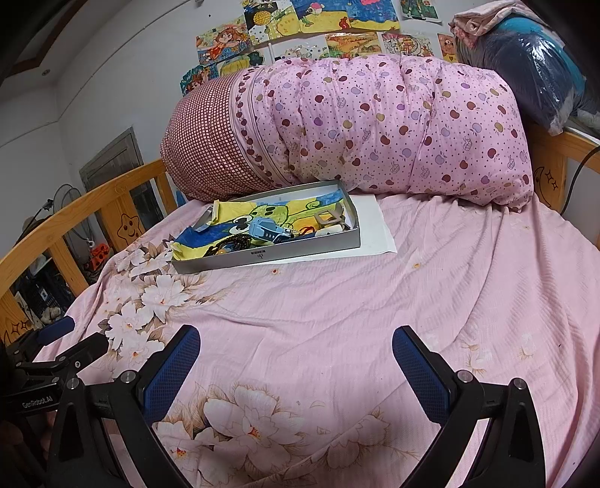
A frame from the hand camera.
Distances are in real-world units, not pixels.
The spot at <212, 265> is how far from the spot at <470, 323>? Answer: Approx. 394 millimetres
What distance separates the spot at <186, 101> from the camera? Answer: Approx. 522 millimetres
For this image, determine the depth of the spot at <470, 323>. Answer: Approx. 188 millimetres
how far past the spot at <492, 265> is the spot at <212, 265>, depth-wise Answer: Approx. 159 millimetres
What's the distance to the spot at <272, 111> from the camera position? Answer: Approx. 443 millimetres
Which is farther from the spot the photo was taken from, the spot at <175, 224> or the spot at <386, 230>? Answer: The spot at <175, 224>
